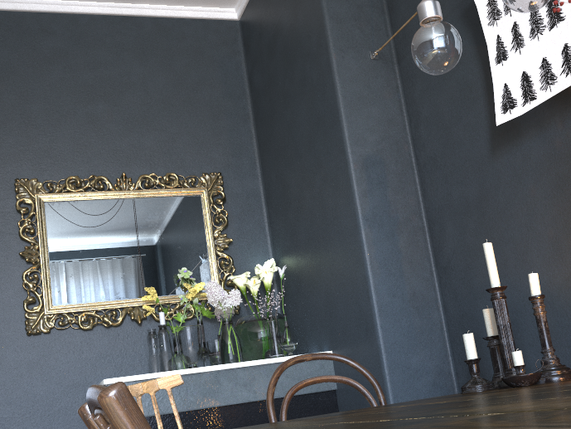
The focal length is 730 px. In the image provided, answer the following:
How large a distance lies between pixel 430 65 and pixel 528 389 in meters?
0.72

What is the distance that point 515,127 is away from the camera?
2455 millimetres

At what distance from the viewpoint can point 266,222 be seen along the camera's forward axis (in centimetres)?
399

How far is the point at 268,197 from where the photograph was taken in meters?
3.97

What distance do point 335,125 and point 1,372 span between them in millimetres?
1893

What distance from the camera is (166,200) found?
3833 mm

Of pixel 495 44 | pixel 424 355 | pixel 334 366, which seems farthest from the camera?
pixel 334 366

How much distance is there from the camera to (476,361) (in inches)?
80.6

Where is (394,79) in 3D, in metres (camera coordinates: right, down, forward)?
(0.46, -0.57, 3.17)

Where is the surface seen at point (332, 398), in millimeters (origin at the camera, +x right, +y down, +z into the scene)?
(210, 816, 3216)

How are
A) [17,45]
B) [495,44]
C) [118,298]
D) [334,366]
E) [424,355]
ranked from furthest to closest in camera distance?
1. [17,45]
2. [118,298]
3. [334,366]
4. [424,355]
5. [495,44]

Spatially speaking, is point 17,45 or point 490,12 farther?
point 17,45

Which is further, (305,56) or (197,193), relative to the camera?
(197,193)

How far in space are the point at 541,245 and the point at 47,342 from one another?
2.30 metres

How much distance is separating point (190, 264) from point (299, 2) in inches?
54.5

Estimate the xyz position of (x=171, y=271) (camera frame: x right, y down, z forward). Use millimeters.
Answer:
(-577, 291, 3731)

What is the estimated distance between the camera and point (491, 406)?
990mm

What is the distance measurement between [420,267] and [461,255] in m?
0.21

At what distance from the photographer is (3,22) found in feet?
12.6

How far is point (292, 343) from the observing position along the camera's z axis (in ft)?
11.3

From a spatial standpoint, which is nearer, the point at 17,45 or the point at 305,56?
the point at 305,56

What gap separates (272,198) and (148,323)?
0.92m

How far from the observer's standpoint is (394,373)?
9.14 ft
